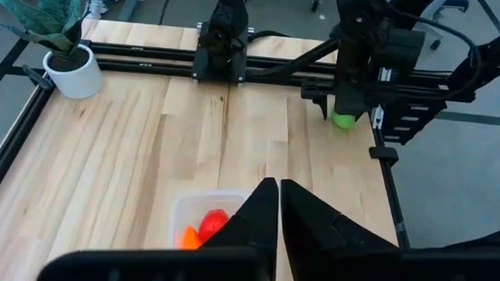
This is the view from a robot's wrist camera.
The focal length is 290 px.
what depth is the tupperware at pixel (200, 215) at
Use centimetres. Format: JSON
{"result_cm": 51.5}
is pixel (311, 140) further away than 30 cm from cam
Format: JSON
{"result": true}
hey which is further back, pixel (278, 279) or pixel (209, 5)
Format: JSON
{"result": "pixel (209, 5)"}
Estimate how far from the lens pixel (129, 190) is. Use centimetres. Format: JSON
{"result_cm": 53.2}
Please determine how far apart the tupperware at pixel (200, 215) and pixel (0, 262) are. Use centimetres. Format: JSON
{"result_cm": 31.3}
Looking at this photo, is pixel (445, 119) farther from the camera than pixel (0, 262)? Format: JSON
{"result": true}
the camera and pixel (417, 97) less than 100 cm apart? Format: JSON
{"result": true}
